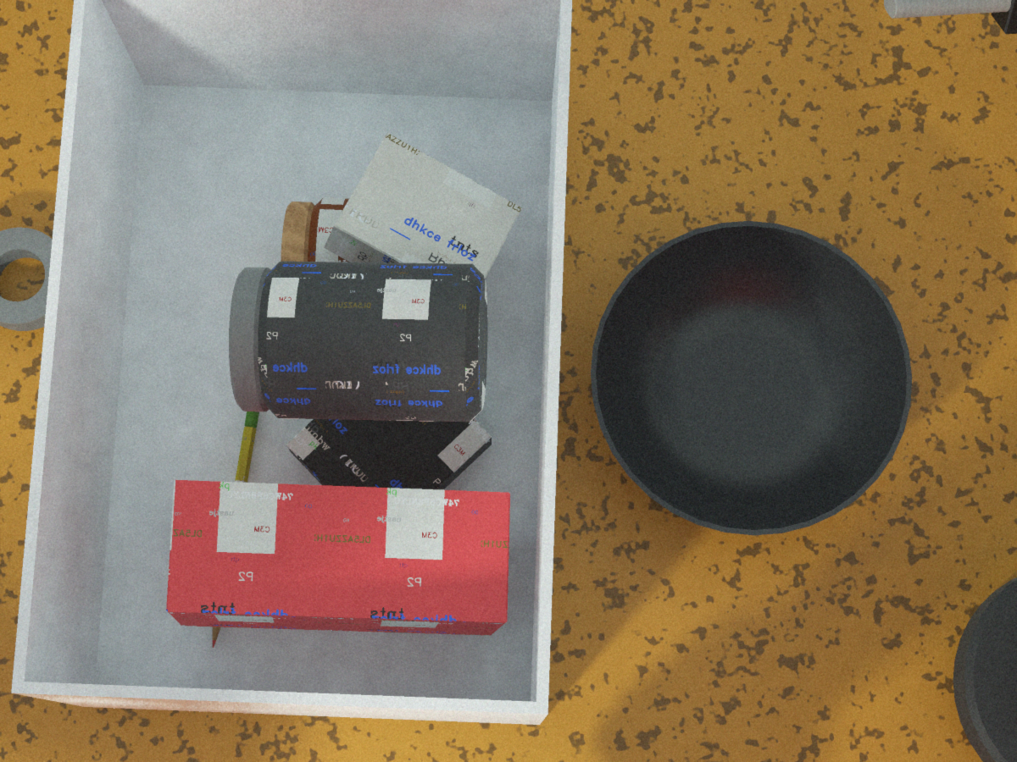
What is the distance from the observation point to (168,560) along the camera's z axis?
3.657ft

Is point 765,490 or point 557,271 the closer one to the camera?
point 557,271

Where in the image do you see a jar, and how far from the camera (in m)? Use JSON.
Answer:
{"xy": [360, 340], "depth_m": 0.961}

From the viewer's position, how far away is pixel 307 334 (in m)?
0.963

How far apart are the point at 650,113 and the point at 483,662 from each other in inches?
13.69

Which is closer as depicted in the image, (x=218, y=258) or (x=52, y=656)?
(x=52, y=656)

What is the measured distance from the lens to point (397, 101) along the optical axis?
1.173 m

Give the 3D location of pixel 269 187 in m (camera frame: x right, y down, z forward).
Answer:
(-0.144, -0.117, 1.161)

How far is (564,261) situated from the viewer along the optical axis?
1156 millimetres

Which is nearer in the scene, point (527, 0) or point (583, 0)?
point (527, 0)

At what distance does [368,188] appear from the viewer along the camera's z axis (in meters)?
1.039

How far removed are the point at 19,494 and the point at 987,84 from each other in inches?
24.90

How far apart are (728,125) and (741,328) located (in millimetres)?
128

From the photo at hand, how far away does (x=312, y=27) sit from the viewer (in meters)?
1.074

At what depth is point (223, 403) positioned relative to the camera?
1.134m

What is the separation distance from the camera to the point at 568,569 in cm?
111.8

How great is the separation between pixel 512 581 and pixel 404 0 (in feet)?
1.099

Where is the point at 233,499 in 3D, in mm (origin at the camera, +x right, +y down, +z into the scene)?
(-141, 61, 991)
